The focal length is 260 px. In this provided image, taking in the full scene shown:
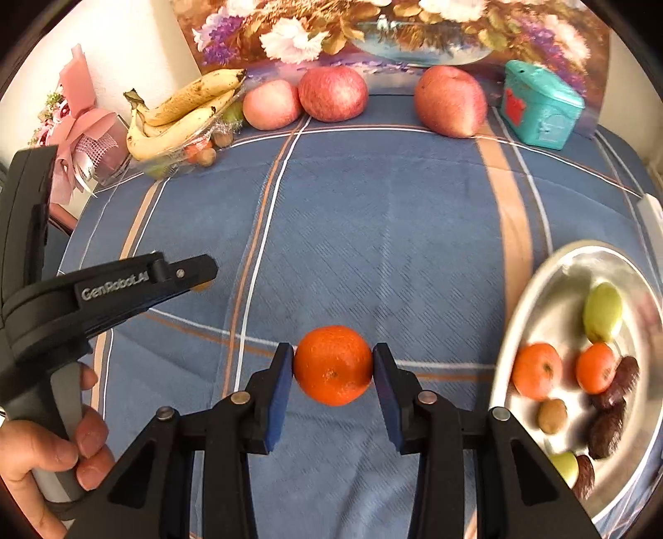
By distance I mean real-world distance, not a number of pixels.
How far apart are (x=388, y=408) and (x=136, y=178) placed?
1.693ft

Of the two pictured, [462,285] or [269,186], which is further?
[269,186]

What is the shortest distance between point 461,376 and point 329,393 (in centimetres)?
8.9

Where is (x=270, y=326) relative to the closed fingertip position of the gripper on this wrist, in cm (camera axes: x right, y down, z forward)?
(-4.4, -0.6, 5.1)

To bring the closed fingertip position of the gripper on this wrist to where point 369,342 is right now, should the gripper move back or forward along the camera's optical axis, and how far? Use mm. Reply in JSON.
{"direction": "forward", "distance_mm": 31}

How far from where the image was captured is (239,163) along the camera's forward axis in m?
0.252

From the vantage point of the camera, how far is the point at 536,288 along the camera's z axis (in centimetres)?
11.6

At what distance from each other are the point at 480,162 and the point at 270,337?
23.4 cm

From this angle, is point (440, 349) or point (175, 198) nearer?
point (440, 349)

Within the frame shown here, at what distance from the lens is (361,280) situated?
0.174 m

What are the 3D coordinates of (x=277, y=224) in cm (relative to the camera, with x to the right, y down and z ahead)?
(-4.5, -5.1, 20.7)

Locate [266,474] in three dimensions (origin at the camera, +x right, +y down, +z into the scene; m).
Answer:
(-0.046, 0.136, 0.141)

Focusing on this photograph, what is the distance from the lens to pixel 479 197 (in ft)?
0.557

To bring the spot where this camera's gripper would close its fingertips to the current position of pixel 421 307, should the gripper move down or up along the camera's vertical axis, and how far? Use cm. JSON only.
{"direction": "up", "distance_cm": 2.2}

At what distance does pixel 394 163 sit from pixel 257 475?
0.901 ft

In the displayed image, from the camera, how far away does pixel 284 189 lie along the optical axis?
0.218m

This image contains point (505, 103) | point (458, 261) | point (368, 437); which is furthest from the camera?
point (505, 103)

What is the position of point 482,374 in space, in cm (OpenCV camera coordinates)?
(9.7, 5.7, 13.3)

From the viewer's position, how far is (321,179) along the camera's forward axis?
0.211 meters

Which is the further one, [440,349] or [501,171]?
[501,171]

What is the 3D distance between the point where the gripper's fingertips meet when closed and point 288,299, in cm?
6.8

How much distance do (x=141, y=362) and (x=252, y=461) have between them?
0.151m

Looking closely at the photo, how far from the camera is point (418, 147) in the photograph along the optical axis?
20.3cm

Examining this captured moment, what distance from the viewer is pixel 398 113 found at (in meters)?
0.231

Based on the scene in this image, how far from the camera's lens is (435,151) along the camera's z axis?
0.648 feet

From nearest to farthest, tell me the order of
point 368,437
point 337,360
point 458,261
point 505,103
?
point 337,360
point 368,437
point 458,261
point 505,103

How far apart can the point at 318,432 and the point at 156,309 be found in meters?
0.192
